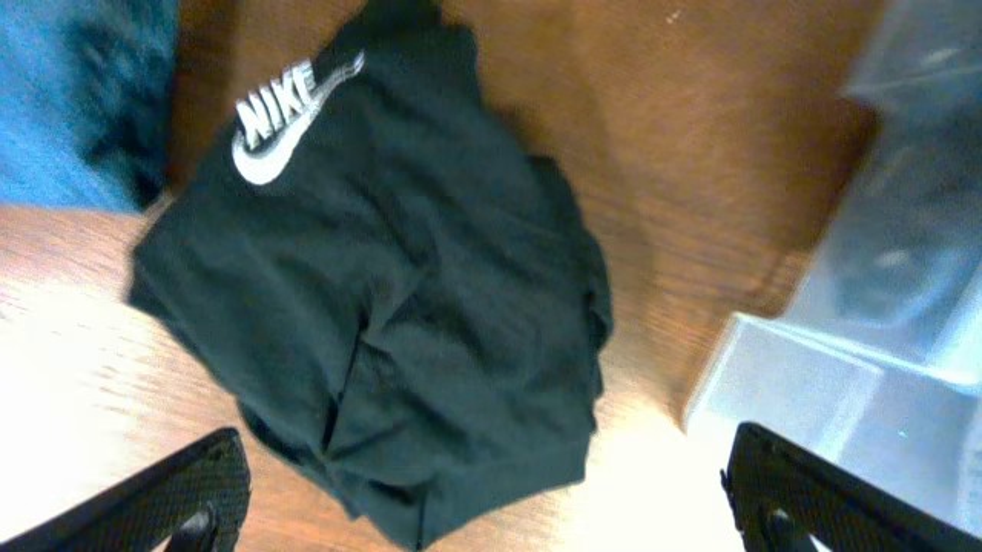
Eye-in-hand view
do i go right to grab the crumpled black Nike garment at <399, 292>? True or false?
false
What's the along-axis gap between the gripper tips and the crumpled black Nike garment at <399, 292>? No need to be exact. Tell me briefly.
About 8 cm, forward only.
